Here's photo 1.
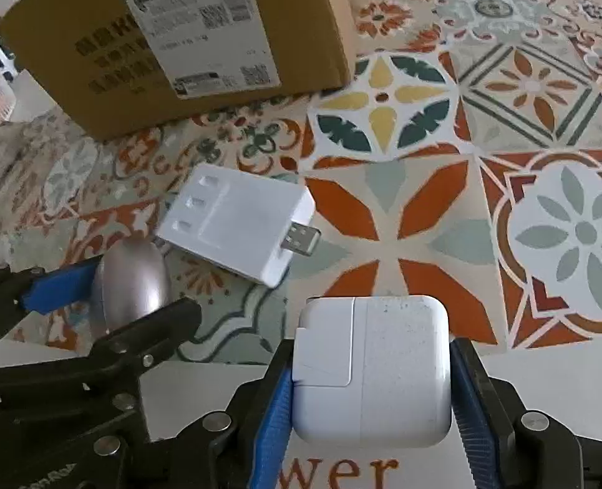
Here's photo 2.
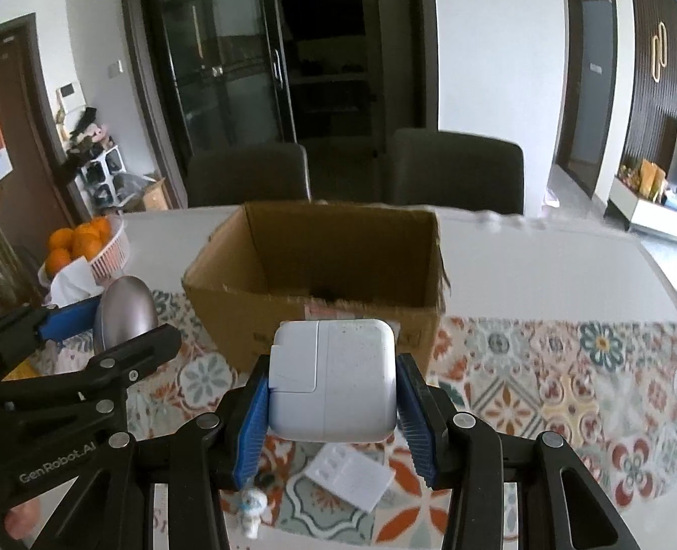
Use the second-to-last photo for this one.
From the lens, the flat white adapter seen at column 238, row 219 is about 182mm away.
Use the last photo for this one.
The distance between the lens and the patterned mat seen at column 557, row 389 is 294mm.
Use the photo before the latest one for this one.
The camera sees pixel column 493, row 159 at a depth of 170mm.
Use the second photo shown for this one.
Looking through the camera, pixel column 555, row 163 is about 2818mm away.
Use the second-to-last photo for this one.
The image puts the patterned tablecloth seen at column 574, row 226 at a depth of 140mm.
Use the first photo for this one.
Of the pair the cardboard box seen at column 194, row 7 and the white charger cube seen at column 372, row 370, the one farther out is the cardboard box.
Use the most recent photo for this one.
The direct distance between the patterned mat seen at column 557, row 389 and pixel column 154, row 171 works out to 2122mm.
